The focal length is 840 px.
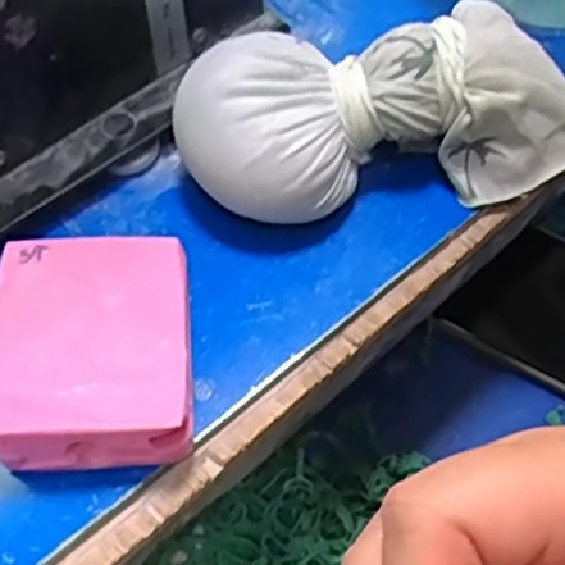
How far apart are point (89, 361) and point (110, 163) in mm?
83

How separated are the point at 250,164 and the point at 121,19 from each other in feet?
0.224

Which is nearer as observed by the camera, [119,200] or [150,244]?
[150,244]

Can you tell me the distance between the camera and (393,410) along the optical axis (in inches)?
15.65

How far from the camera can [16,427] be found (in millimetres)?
232

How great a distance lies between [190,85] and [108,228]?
0.061m

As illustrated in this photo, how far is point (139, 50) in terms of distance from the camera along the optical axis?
30.0 cm

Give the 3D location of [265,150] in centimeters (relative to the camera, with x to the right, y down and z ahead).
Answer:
(-0.5, -4.1, 26.5)

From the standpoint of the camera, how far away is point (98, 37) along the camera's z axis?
28.4 cm

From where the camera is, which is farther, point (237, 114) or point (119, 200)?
point (119, 200)

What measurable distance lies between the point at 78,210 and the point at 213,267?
0.179ft

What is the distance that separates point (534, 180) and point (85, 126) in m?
0.161

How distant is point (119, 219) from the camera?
0.303 m

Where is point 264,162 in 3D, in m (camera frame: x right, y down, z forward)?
(-0.005, -0.037, 0.266)

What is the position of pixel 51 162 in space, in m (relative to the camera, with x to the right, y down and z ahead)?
(-0.079, -0.041, 0.297)

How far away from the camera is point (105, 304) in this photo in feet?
0.850

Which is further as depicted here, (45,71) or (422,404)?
(422,404)

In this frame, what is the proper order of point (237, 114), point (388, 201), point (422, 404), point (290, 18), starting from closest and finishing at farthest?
point (237, 114), point (388, 201), point (290, 18), point (422, 404)

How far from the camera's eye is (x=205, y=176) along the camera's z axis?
278mm

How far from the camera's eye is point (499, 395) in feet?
1.345

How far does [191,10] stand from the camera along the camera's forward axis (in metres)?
0.303

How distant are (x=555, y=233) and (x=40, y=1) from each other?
0.288 metres

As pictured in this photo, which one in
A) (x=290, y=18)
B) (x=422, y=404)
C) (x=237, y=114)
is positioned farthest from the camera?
(x=422, y=404)
